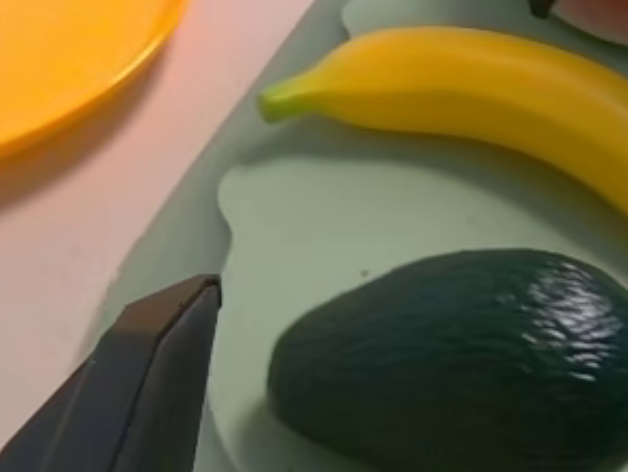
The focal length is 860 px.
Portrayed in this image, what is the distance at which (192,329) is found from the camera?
4.43 inches

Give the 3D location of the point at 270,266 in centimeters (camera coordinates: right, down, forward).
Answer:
(-1.2, 0.9, 25.6)

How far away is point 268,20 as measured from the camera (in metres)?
0.336

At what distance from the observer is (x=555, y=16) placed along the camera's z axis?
0.324 m

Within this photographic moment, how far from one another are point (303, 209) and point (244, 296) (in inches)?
1.42

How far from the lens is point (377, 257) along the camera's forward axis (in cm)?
25.5

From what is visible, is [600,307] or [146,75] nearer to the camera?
[600,307]

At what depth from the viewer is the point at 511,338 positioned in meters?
0.165

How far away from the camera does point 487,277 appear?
17.3cm

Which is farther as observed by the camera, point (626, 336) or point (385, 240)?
point (385, 240)

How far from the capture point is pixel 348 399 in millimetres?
178

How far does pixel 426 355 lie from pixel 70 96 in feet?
0.592

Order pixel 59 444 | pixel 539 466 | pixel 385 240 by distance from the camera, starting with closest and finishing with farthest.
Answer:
pixel 59 444 < pixel 539 466 < pixel 385 240

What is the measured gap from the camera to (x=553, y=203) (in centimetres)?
26.4

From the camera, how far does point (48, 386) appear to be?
0.237 meters

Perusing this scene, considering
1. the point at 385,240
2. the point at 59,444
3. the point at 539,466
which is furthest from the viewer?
the point at 385,240

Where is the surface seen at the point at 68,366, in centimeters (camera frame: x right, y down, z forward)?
(-6.7, 3.6, 24.0)

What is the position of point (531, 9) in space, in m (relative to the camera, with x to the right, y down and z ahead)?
(0.078, -0.081, 0.305)

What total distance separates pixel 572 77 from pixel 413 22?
0.303 feet

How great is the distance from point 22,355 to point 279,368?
8.9 cm

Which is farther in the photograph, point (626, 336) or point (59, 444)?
point (626, 336)

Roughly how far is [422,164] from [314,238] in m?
0.045

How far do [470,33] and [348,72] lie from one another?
0.132 ft
